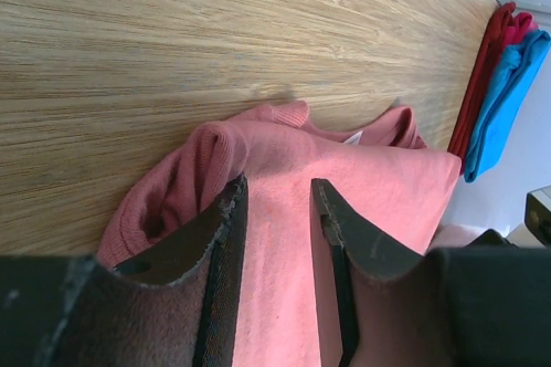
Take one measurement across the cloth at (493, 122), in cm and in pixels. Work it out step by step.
True size ≈ 20.3 cm
Edge pixels: (467, 181), (535, 31)
Apparent size = √((535 − 467)² + (181 − 31)²) = 165 px
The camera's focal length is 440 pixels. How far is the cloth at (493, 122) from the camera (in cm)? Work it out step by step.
Depth = focal length × true size / apparent size = 440 × 20.3 / 165 = 54.1 cm
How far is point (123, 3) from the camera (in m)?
0.098
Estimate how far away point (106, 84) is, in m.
0.101
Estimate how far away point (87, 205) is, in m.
0.107
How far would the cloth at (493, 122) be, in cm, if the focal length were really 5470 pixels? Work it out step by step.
Depth = focal length × true size / apparent size = 5470 × 20.3 / 165 = 673.0 cm
